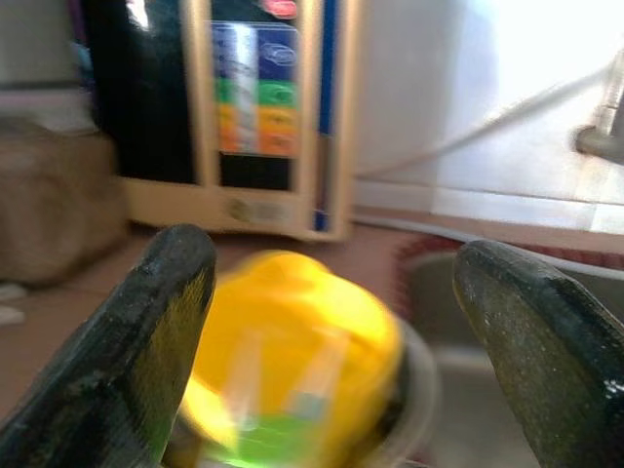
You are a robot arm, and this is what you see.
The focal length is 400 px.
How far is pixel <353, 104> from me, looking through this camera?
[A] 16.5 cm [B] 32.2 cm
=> [B]
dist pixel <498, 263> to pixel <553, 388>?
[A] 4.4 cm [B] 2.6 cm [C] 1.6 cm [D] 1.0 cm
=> [B]
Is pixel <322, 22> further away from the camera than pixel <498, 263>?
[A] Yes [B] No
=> [A]
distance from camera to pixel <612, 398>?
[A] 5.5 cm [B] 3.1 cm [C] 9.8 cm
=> [A]
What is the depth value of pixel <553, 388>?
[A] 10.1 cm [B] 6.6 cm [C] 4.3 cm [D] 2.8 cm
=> [B]
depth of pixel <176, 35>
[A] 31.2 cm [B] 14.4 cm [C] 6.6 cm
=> [A]
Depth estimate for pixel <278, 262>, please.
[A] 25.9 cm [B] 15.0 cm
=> [A]
